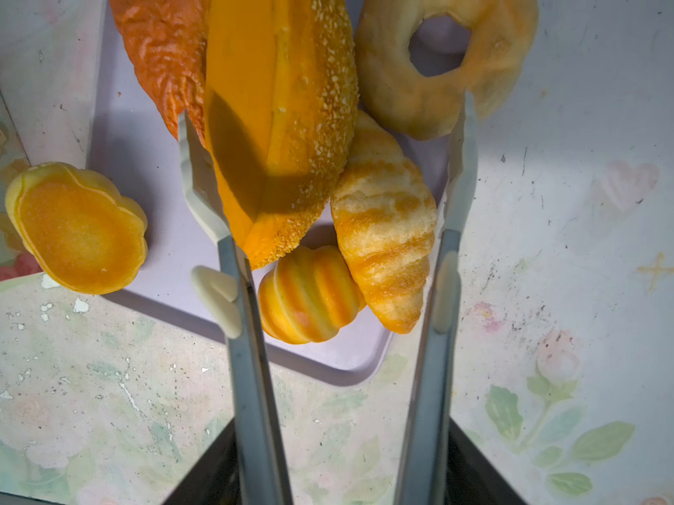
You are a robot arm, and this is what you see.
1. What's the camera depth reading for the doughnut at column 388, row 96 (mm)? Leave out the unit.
181
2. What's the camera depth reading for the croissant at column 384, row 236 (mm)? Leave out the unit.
167
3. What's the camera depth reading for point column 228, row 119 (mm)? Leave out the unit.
130
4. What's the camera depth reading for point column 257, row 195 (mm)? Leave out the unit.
131
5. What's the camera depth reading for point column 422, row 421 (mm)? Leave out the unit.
69
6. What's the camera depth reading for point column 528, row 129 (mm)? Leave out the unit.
207
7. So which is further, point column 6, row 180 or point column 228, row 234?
point column 6, row 180
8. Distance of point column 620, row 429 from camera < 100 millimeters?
no
